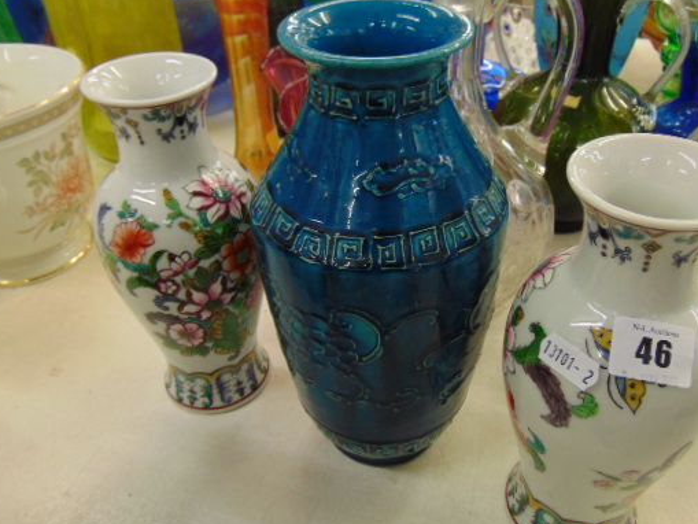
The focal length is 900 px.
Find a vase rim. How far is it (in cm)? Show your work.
Location: (381, 29)
Edge pixels: (279, 34), (473, 30)
Span in pixels = sqrt((473 - 279)**2 + (34 - 30)**2) = 194 px
Physical span ~ 9.8 cm
Distance = focal length * physical span / span in pixels = 900 * 9.8 / 194 = 45.5 cm
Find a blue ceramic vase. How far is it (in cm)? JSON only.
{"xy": [380, 225], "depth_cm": 41.8}
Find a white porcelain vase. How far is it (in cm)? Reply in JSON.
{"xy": [619, 340], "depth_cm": 40.9}
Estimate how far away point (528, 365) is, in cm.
44.0
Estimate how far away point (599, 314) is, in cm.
41.6
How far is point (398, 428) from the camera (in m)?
0.51
